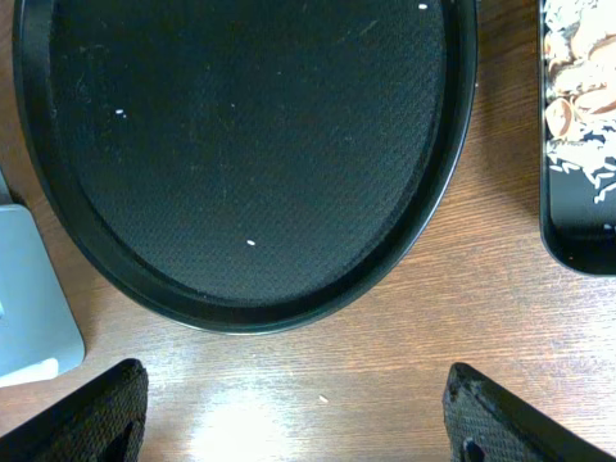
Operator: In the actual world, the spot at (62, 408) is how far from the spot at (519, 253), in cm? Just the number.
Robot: 25.1
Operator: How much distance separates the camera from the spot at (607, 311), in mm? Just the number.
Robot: 243
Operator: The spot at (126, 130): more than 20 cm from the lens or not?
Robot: Yep.
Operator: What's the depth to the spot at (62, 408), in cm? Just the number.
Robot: 6.7
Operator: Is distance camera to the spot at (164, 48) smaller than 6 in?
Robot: Nope.
